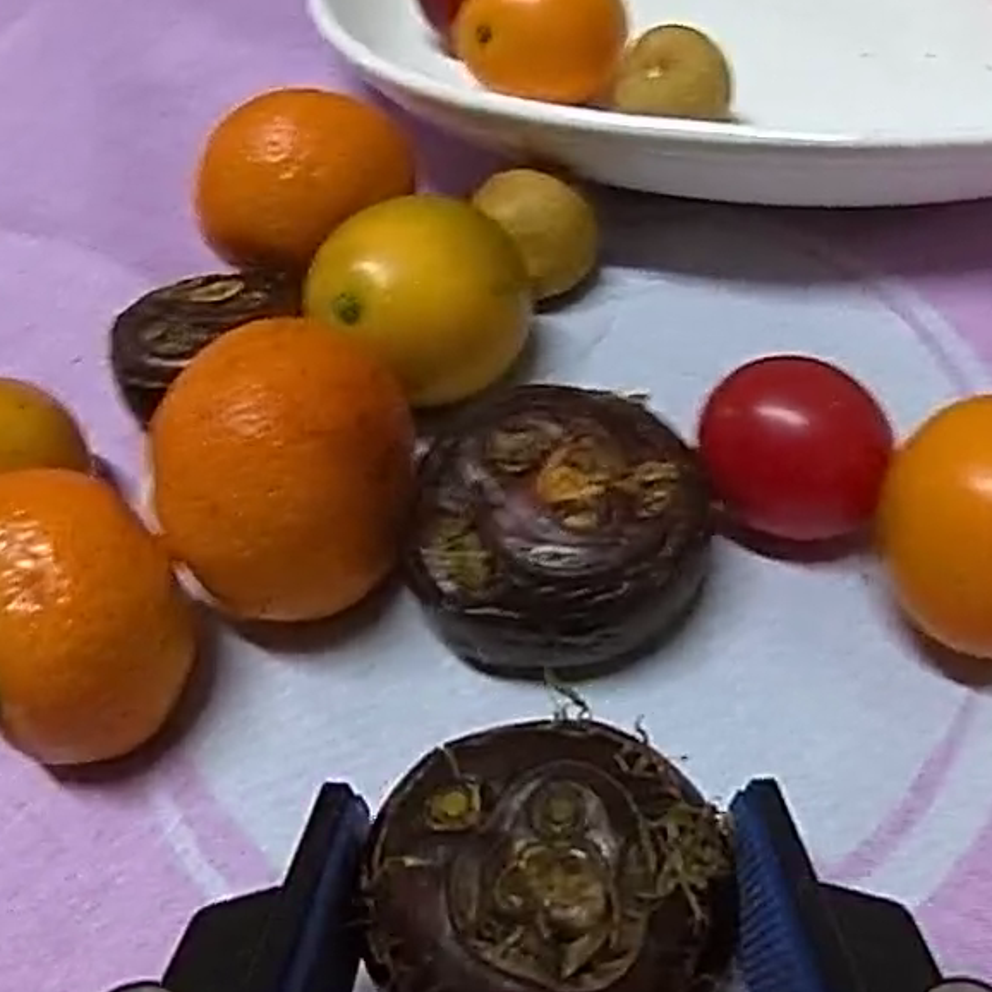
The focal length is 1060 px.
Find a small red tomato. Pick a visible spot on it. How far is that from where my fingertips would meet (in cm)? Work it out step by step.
Where the fingertips would meet: pixel (567, 836), depth ≈ 12.9 cm
Small red tomato: pixel (795, 441), depth ≈ 14.9 cm
Forward = object depth - fingertip depth = 14.9 - 12.9 = 2.0 cm
Right of the fingertips ≈ 3.3 cm
Down from the fingertips ≈ -5.1 cm
Straight-line distance = √(forward² + right² + down²) = √(2.0² + 3.3² + (-5.1)²) = 6.4 cm
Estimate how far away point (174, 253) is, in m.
0.230
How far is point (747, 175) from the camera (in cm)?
18.1
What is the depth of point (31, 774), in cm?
14.9
